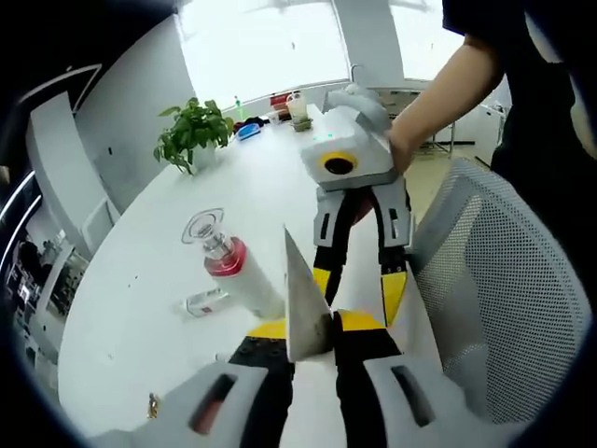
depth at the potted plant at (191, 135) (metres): 0.640
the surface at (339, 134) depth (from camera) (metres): 0.130
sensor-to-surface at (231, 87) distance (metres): 1.752
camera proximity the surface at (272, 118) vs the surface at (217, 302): surface at (217, 302)
